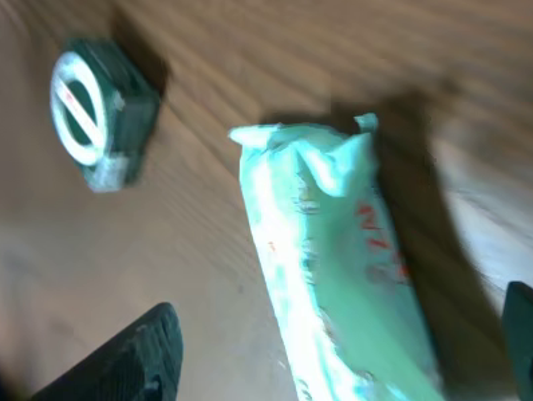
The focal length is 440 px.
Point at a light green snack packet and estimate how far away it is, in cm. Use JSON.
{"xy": [344, 301], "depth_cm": 13.0}
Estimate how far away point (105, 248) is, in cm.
28.5
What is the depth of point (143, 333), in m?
0.080
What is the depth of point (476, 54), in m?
0.128
